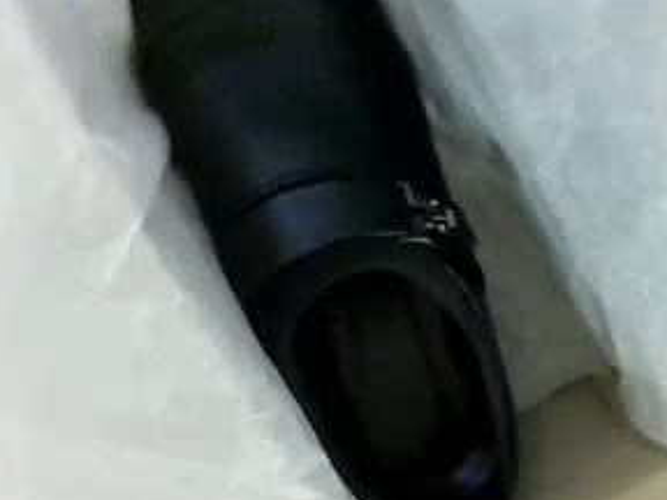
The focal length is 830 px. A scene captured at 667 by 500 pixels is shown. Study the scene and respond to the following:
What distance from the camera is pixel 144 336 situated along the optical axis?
0.764 ft

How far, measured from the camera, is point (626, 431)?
30.7 centimetres

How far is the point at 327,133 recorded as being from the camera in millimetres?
245

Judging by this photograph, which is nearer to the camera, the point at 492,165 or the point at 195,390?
the point at 195,390

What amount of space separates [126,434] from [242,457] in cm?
3.7

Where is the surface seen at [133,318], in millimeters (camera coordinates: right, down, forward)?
(-57, 19, 232)

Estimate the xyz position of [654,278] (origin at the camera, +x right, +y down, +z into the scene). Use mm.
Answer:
(97, 7, 242)

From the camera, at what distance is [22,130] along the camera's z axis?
21.9 centimetres

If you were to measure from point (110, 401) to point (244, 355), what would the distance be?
4.5 cm

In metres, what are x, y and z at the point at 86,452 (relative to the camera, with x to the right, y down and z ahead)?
(-0.079, 0.063, 0.252)

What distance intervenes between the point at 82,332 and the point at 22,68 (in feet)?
0.255

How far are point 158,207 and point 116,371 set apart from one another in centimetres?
5.0

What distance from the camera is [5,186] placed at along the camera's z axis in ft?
0.742

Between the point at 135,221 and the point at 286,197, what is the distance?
44 mm

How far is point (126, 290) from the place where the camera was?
9.03 inches

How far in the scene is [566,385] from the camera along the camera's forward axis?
1.201 feet

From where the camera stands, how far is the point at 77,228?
0.225 m

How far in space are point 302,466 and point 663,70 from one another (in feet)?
0.532

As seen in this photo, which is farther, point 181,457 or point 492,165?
point 492,165

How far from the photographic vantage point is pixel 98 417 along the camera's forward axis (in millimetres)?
247
